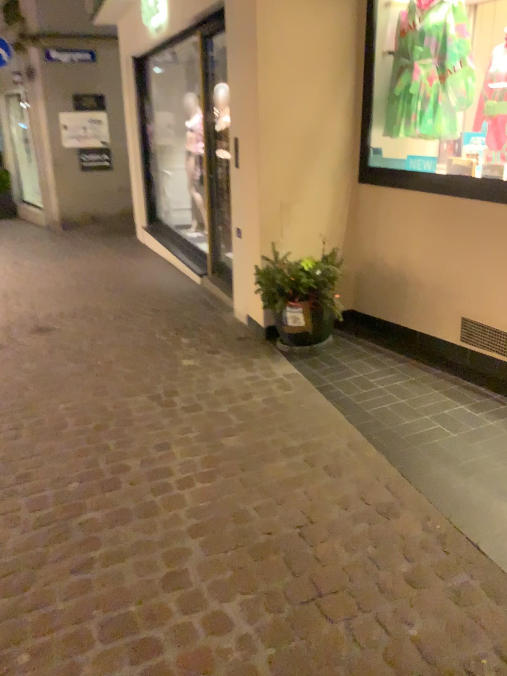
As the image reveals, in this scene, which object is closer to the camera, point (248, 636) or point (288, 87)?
point (248, 636)

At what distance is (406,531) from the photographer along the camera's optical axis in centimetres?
193

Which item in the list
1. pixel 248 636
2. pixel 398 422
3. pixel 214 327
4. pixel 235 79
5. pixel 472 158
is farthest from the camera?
pixel 214 327

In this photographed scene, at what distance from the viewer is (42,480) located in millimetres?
2385

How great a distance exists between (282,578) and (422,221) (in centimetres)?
226

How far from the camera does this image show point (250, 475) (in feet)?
7.66

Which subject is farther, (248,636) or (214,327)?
(214,327)

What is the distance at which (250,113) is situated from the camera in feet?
11.4

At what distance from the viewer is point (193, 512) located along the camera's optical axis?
6.95 ft

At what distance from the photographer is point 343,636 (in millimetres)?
1533

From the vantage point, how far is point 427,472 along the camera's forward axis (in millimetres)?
2250

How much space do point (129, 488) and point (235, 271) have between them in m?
2.04

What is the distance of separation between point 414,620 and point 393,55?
3173mm

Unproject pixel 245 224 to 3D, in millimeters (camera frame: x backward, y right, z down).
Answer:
(-3766, -46, -710)

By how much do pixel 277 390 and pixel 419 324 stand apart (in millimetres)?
1036

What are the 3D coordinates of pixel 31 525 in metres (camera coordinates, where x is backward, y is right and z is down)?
(-2.10, -0.82, 0.73)

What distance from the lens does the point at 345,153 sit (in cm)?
372

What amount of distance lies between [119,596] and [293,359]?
6.69 ft

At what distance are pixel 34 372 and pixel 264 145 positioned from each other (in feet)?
6.79

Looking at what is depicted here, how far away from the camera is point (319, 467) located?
2355 millimetres

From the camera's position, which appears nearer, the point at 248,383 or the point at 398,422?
the point at 398,422

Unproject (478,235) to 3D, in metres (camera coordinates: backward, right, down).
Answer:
(-2.93, 1.17, -0.50)

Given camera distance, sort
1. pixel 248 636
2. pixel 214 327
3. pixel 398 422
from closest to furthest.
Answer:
pixel 248 636
pixel 398 422
pixel 214 327
